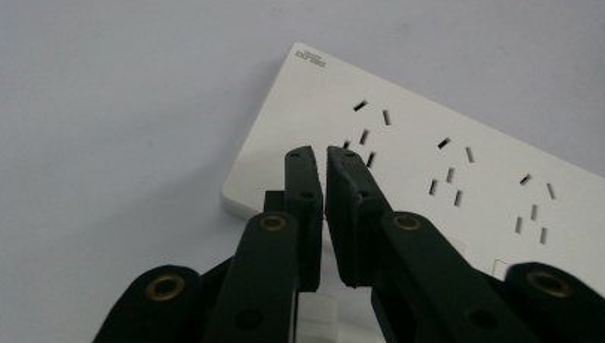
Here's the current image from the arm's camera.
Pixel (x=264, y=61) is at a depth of 7 in.
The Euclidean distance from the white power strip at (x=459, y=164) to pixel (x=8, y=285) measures 8 in.
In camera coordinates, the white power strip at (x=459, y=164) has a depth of 6 in.
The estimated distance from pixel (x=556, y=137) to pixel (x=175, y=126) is 9 in.
